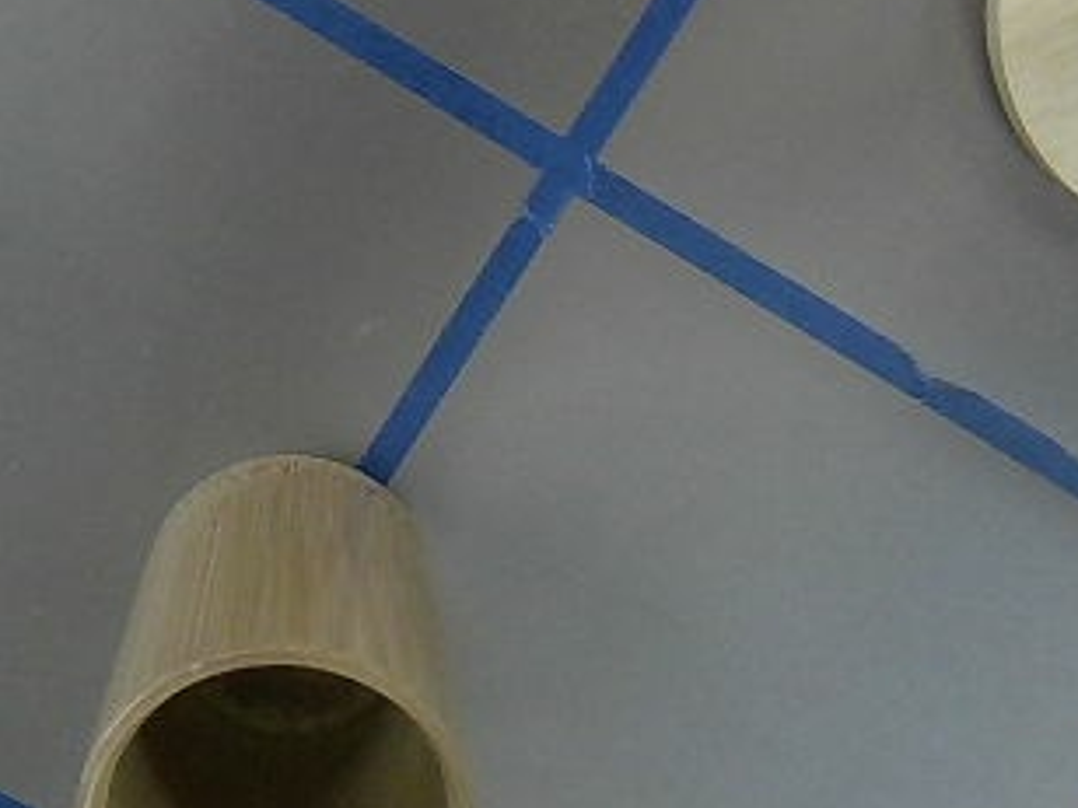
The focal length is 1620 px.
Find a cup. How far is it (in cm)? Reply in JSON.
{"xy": [274, 757], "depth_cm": 43.3}
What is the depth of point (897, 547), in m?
0.446
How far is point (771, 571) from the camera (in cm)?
44.8
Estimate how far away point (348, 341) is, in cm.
43.1
